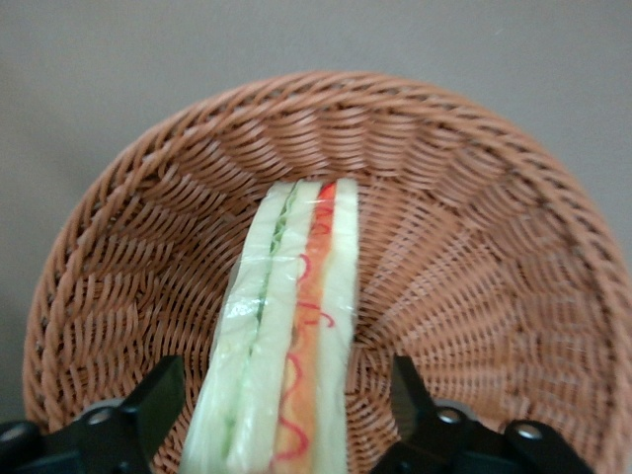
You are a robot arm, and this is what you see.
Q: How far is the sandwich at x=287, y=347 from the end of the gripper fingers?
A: Approximately 3.5 centimeters
